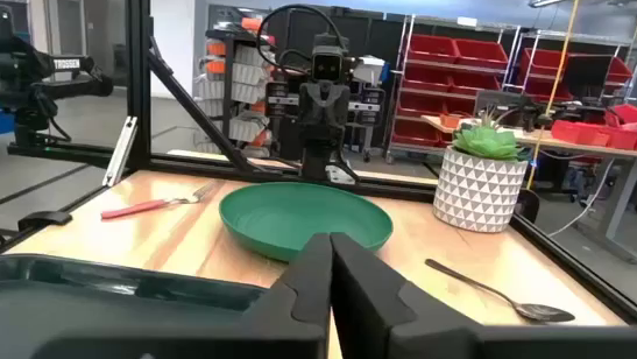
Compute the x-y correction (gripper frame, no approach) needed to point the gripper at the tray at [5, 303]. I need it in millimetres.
Left: 272 mm, then down: 169 mm.
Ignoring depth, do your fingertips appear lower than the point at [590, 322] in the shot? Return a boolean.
False.
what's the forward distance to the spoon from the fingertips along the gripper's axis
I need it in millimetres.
230 mm.
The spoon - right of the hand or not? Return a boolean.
True
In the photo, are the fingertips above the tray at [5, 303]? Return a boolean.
True.
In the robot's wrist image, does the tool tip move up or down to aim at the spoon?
Down.
